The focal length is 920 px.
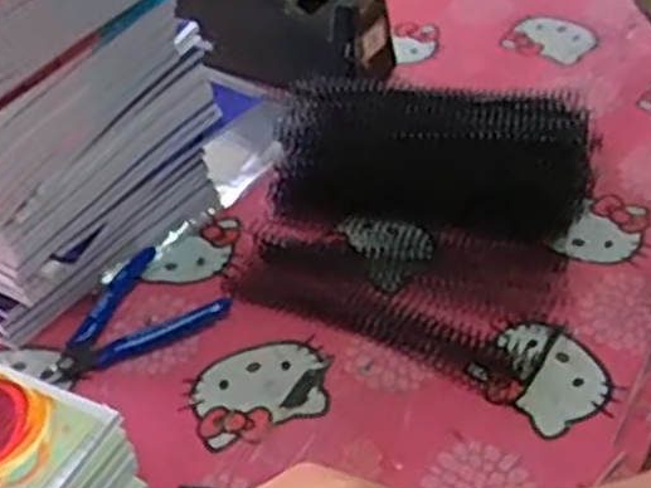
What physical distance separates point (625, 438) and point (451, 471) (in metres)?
0.103

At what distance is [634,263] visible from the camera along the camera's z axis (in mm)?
630

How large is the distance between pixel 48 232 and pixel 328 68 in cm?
28.6

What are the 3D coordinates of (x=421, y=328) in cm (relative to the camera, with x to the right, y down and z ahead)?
(6.1, 5.5, 59.2)

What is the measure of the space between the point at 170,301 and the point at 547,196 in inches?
10.87

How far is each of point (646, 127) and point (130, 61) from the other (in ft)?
1.338

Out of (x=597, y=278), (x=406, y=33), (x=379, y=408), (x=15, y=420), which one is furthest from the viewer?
(x=406, y=33)

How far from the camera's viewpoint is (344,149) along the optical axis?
663 mm

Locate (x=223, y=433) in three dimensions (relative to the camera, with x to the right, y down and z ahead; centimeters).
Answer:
(-6.1, 11.3, 54.9)

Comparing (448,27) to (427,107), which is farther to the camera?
(448,27)

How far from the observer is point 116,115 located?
60.9 cm

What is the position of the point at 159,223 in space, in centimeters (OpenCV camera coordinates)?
(-12.0, -1.5, 66.3)

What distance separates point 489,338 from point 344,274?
0.359 feet

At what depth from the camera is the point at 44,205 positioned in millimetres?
570

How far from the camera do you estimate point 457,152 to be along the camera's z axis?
66.0 centimetres

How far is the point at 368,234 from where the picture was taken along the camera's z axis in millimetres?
671

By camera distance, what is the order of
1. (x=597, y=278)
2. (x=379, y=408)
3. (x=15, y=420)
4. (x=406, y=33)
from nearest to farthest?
(x=15, y=420) → (x=379, y=408) → (x=597, y=278) → (x=406, y=33)

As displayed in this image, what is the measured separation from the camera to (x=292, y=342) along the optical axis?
60.0 centimetres

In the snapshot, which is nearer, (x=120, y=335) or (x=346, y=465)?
(x=346, y=465)

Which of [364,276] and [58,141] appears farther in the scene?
[364,276]

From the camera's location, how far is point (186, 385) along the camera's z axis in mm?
579

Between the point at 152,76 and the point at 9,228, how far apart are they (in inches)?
5.90

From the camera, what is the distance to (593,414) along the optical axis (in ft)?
1.792
